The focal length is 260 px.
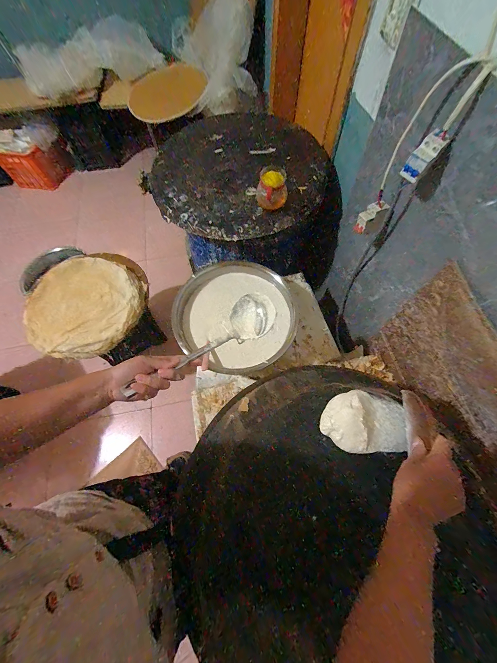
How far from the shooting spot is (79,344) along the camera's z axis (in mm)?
939

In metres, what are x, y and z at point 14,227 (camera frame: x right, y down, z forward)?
(-1.335, -0.591, 1.456)

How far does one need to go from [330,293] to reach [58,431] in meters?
0.963

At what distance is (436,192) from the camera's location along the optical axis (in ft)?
1.731

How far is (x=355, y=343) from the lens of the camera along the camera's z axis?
3.298 ft

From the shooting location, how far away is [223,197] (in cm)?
83.9

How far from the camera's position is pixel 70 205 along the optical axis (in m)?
1.372

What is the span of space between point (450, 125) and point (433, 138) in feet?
0.085

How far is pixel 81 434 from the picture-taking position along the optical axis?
1220 millimetres

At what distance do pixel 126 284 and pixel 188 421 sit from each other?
0.743 meters

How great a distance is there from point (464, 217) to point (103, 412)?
1481 millimetres

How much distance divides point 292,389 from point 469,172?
50.9cm

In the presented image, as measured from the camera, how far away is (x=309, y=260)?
1.025m

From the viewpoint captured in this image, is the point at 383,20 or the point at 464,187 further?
the point at 383,20

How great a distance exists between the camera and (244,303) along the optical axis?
0.609 metres

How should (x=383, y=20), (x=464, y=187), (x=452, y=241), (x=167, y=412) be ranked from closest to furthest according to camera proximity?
(x=464, y=187), (x=452, y=241), (x=383, y=20), (x=167, y=412)

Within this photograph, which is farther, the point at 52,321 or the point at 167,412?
the point at 167,412

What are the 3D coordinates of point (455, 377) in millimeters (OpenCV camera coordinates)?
(458, 103, 566)

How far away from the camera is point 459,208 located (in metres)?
0.489

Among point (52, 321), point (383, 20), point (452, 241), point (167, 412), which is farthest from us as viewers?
point (167, 412)

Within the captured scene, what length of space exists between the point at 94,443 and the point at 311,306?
1210 millimetres

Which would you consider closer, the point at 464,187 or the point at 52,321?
the point at 464,187

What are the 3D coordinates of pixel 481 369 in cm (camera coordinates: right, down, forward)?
(45.6, 7.5, 50.0)
